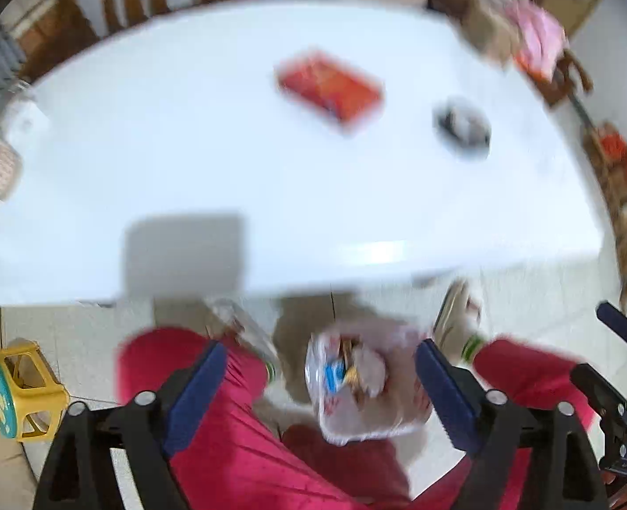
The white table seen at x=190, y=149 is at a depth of 0.21 m.
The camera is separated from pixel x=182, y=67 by 0.24 m.
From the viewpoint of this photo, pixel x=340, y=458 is 0.44 m away.
